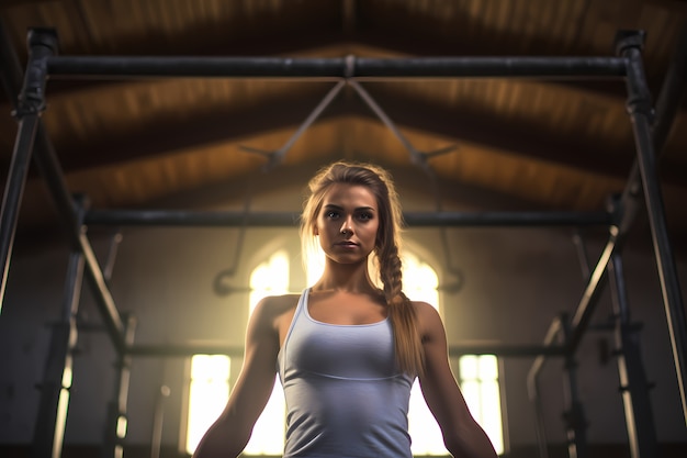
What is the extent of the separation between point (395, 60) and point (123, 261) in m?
5.64

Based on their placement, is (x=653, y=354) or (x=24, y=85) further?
(x=653, y=354)

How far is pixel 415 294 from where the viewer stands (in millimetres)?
8695

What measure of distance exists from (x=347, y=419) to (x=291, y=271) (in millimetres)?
7614

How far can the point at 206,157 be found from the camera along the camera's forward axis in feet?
27.9

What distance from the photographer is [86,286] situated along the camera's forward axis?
8719mm

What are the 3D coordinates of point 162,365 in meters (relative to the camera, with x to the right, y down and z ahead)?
(-1.81, 1.37, 8.22)

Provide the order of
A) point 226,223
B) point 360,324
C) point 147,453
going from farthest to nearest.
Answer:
point 147,453 → point 226,223 → point 360,324

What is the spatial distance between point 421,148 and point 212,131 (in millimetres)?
2154

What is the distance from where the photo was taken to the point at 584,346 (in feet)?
27.5

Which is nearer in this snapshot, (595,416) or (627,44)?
(627,44)

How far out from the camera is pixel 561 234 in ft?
29.4

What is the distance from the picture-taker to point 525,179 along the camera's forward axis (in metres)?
8.70

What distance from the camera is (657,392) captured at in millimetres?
8078

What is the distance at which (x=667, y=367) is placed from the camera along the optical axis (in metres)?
8.16

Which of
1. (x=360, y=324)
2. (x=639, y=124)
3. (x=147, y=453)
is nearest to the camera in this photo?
(x=360, y=324)

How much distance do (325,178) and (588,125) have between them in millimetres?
6464

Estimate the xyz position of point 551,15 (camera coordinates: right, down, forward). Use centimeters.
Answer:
(160, -164, 629)

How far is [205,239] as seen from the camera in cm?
891

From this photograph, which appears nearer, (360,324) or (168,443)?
(360,324)

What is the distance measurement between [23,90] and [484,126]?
529 centimetres

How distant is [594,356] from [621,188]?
1.72 m

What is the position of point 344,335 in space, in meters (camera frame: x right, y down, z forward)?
(0.00, 0.17, 1.28)
